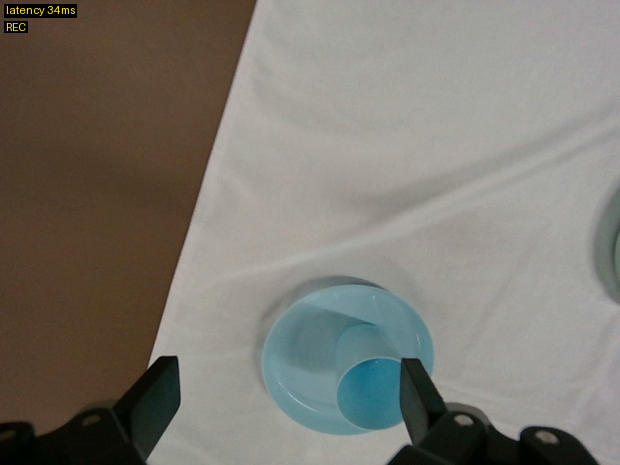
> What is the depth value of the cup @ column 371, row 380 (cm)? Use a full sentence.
In this image, the depth of the cup @ column 371, row 380 is roughly 38.4 cm.
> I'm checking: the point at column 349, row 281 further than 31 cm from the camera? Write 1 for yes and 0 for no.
1
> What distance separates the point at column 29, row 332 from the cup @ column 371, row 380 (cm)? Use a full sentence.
The cup @ column 371, row 380 lies at a distance from the point at column 29, row 332 of about 36.9 cm.
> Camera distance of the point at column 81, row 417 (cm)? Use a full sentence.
Looking through the camera, the point at column 81, row 417 is about 10.5 cm away.
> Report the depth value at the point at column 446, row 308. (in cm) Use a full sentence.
The point at column 446, row 308 is at a depth of 41.0 cm.
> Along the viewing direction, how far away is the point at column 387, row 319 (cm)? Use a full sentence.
The range from the camera to the point at column 387, row 319 is 39.6 cm.
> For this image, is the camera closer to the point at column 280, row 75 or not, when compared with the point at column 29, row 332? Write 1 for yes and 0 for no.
1
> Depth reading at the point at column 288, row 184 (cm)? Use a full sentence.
The point at column 288, row 184 lies at roughly 36.9 cm from the camera.
